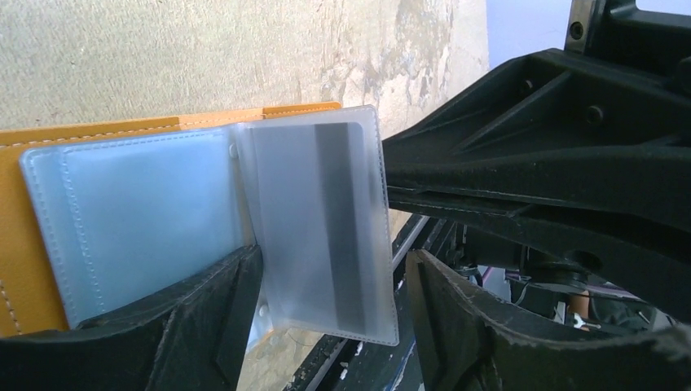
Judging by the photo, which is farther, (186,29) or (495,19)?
(495,19)

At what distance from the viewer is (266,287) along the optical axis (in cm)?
15.1

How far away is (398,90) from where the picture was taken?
274 mm

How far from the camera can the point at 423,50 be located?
0.312 m

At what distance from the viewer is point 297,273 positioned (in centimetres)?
14.4

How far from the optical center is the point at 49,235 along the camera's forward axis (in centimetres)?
8.7

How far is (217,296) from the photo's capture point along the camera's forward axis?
3.95 inches

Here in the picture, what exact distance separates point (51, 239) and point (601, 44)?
0.175m

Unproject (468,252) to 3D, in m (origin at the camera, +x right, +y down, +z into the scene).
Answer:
(0.129, 0.061, 0.384)

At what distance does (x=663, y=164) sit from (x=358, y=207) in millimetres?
88

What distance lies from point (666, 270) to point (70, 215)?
0.507ft

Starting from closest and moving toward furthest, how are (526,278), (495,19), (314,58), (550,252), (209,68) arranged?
(550,252)
(209,68)
(314,58)
(526,278)
(495,19)

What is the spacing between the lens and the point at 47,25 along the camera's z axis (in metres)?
0.093

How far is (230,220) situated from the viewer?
0.441 ft

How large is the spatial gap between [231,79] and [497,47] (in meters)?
0.507

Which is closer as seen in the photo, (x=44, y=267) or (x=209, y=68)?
(x=44, y=267)

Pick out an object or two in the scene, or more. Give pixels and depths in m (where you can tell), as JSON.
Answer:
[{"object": "clear sleeve", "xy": [322, 229]}, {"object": "striped card", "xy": [334, 187], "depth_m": 0.134}, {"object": "flat sleeve", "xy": [139, 221], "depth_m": 0.105}]

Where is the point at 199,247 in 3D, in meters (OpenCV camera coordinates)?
(-0.053, 0.018, 0.124)
